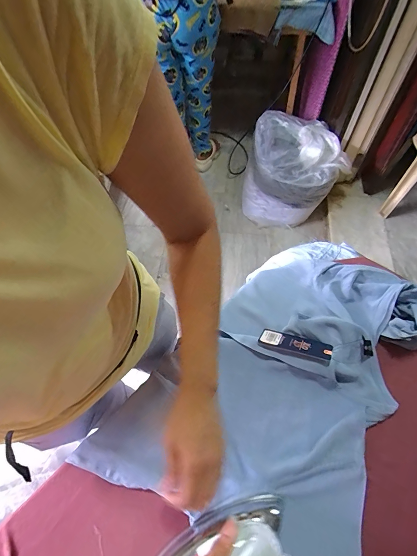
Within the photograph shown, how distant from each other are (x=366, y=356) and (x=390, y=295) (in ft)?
0.39

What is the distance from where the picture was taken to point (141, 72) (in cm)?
21.4

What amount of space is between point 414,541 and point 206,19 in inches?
64.58

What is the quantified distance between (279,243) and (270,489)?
4.427 ft

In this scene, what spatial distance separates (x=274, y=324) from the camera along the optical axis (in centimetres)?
56.9

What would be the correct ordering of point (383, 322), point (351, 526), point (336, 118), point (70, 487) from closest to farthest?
point (351, 526) < point (70, 487) < point (383, 322) < point (336, 118)

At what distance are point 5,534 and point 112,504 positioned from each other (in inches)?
5.87

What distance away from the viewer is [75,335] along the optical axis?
0.999 ft

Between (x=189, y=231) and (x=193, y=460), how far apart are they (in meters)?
0.27

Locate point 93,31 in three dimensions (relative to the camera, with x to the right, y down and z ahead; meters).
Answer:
(-0.069, -0.147, 0.182)

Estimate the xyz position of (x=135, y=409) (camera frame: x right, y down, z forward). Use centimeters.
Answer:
(-12.2, 22.0, 50.9)

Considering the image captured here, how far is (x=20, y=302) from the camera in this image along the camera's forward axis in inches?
8.71

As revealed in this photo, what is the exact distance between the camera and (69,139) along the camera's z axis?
0.21 m

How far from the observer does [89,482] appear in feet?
1.50

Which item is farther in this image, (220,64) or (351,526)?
(220,64)

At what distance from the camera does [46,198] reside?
21.6cm

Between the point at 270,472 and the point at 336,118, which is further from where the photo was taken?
the point at 336,118

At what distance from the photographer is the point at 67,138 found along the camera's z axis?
0.21m

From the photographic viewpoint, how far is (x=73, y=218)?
0.774 ft

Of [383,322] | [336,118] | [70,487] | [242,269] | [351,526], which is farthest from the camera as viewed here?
[336,118]

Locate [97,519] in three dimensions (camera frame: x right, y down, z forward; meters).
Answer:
(-0.157, 0.342, 0.431)

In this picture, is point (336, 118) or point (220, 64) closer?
point (336, 118)

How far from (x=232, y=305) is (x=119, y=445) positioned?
31.1 centimetres
